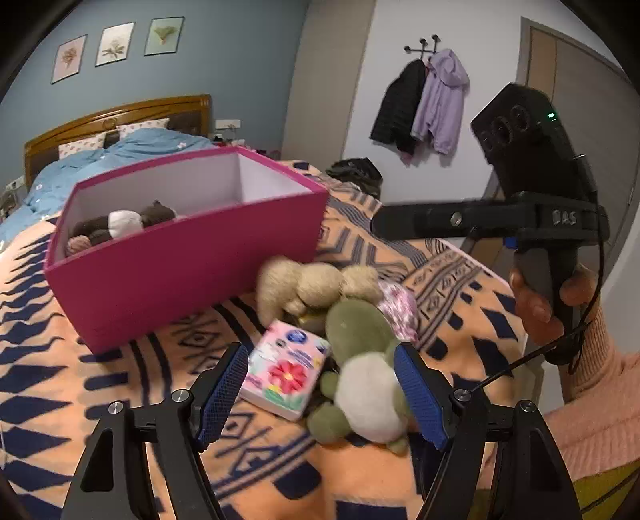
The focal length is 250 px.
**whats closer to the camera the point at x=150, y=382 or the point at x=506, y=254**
The point at x=150, y=382.

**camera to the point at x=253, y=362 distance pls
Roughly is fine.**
17cm.

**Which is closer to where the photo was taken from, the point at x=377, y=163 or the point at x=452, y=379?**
The point at x=452, y=379.

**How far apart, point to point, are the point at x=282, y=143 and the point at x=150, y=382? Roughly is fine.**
265cm.

